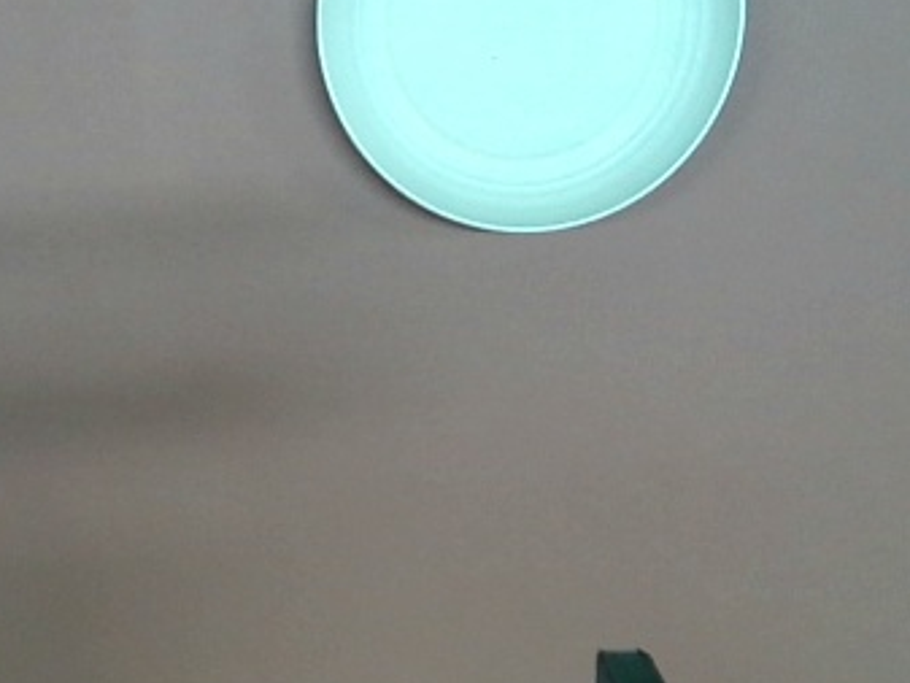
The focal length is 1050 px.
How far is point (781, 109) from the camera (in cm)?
57.9
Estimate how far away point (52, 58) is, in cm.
57.0
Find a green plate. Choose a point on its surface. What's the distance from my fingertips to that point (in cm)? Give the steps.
Where the fingertips would meet: at (288, 671), depth ≈ 16.4 cm
Green plate: at (530, 9), depth ≈ 56.4 cm
Forward = object depth - fingertip depth = 56.4 - 16.4 = 40.0 cm
Right of the fingertips ≈ 10.4 cm
Down from the fingertips ≈ -21.1 cm
Distance = √(forward² + right² + down²) = √(40.0² + 10.4² + (-21.1)²) = 46.4 cm
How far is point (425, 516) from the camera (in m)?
0.633
